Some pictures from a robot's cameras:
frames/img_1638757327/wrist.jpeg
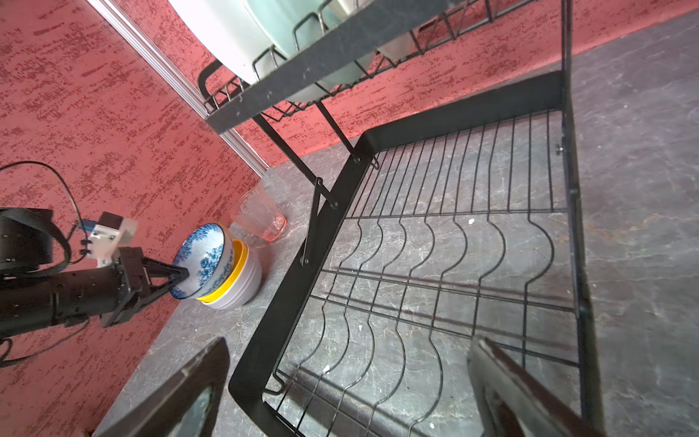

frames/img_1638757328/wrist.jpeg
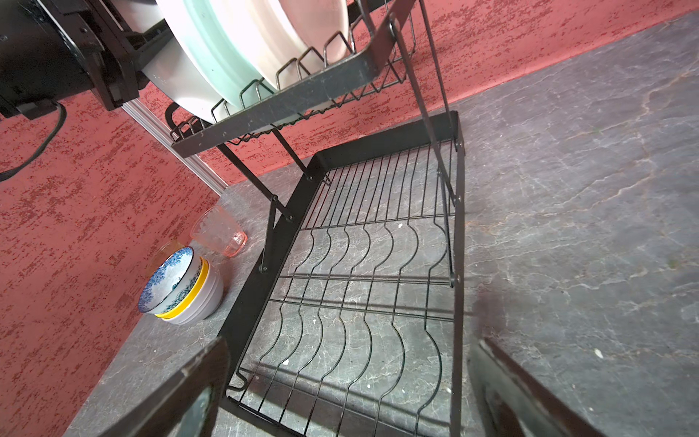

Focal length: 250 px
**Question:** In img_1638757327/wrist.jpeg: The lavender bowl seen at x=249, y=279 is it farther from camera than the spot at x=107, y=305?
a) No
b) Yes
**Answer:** b) Yes

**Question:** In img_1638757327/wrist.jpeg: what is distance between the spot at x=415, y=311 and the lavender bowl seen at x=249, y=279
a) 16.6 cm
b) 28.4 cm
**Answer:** b) 28.4 cm

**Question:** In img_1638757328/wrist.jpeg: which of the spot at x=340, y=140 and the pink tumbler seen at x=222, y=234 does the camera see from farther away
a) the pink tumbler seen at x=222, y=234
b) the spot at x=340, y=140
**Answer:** b) the spot at x=340, y=140

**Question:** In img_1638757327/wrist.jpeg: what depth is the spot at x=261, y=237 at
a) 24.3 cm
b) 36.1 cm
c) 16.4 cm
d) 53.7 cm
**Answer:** d) 53.7 cm

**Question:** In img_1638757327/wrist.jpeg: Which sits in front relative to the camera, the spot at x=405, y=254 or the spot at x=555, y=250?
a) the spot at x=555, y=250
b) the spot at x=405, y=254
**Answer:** a) the spot at x=555, y=250

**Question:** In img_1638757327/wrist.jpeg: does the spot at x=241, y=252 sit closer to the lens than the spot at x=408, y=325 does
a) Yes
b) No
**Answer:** b) No

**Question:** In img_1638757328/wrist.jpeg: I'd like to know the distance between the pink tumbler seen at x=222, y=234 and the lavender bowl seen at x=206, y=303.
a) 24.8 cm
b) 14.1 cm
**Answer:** b) 14.1 cm

